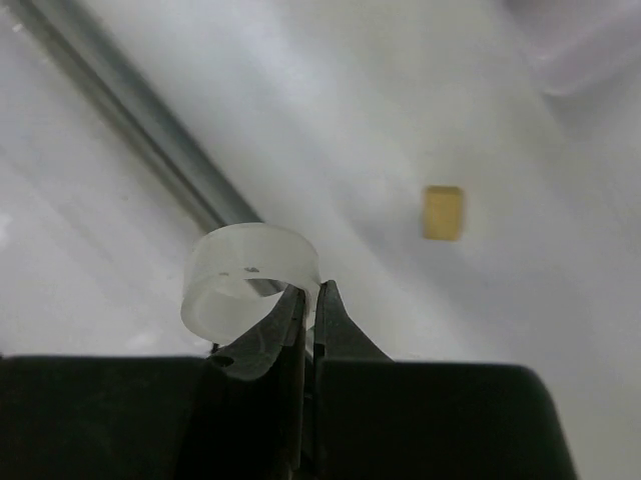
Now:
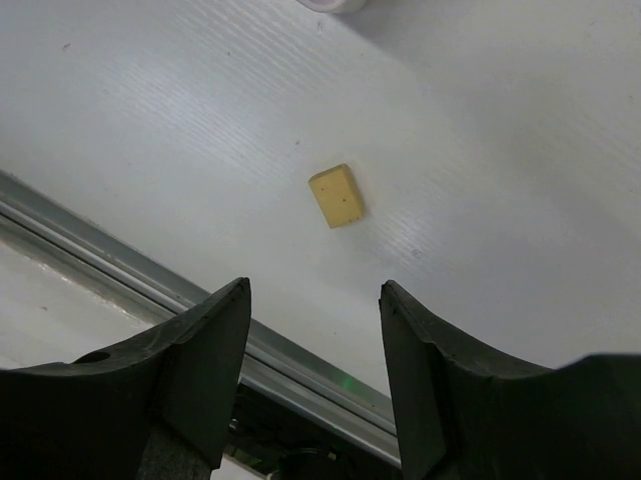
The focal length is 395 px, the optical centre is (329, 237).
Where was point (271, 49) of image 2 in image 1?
[448, 63]
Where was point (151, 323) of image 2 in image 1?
[213, 244]
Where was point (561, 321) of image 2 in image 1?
[574, 383]
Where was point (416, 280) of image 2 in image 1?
[469, 304]
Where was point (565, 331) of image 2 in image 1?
[573, 392]
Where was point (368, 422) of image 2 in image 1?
hidden
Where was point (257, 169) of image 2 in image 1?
[378, 159]
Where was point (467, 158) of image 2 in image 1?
[572, 229]
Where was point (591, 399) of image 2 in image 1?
on the gripper
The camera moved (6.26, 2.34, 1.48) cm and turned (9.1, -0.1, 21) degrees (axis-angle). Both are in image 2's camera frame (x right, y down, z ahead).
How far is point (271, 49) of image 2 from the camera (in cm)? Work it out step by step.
Same point in image 1: (448, 63)
Lens distortion: small
Corrected for the turn = (448, 63) rotated by (-9.1, 0.1, -21) degrees = (386, 104)
Shift in x = 386 − 271 = 115 px
Pixels from centre = 386 − 329 = 57 px
Depth = (focal length × move right − pixels from centre × move ahead) / shift = (395 × 6.26 − 57 × 1.48) / 115 = (2472.7 − 84.36) / 115 = 2388.34 / 115 = 20.8 cm
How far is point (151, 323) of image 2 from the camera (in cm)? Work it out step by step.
Same point in image 1: (213, 244)
Lens distortion: small
Corrected for the turn = (213, 244) rotated by (-9.1, 0.1, -21) degrees = (233, 348)
Shift in x = 233 − 151 = 82 px
Pixels from centre = 233 − 329 = -96 px
Depth = (focal length × move right − pixels from centre × move ahead) / shift = (395 × 6.26 − (-96) × 1.48) / 82 = (2472.7 − (-142.08)) / 82 = 2614.78 / 82 = 31.9 cm
